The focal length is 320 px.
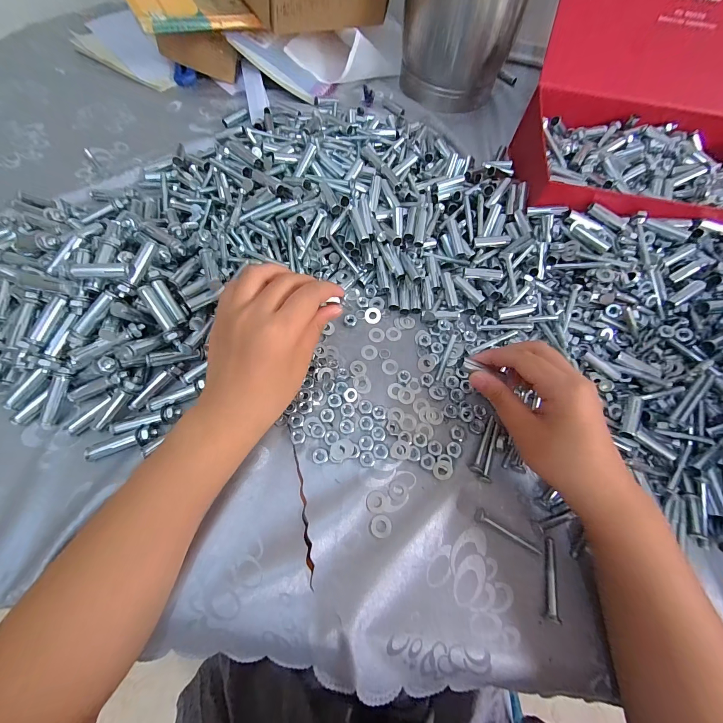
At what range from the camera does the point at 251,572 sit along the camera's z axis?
0.235m

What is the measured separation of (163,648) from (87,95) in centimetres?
68.0

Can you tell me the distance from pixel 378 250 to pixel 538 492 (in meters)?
0.276

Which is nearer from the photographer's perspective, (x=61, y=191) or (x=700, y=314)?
(x=700, y=314)

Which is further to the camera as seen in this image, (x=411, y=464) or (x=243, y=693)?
(x=243, y=693)

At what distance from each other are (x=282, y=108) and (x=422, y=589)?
1.961 feet

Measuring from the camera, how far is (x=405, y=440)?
28.3cm

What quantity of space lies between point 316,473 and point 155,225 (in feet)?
0.968

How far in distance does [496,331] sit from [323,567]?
0.874 feet

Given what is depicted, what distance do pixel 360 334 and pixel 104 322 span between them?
0.722 ft

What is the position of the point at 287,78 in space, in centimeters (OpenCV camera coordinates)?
(-10.8, -41.5, 46.5)

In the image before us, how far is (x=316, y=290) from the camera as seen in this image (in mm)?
224

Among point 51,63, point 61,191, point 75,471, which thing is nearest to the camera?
point 75,471

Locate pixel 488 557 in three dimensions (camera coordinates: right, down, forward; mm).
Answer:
(101, 156, 253)

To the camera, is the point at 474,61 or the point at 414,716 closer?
the point at 414,716

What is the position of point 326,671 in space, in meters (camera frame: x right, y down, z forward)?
(-0.025, 0.225, 0.230)

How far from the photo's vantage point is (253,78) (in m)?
0.466

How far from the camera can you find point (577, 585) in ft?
0.816

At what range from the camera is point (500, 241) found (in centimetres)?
34.9

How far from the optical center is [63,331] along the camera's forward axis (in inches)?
10.18

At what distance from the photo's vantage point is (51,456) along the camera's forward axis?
0.858 ft

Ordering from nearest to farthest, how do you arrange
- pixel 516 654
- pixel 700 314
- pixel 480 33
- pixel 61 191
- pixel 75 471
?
pixel 516 654, pixel 75 471, pixel 700 314, pixel 61 191, pixel 480 33

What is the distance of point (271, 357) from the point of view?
0.678ft
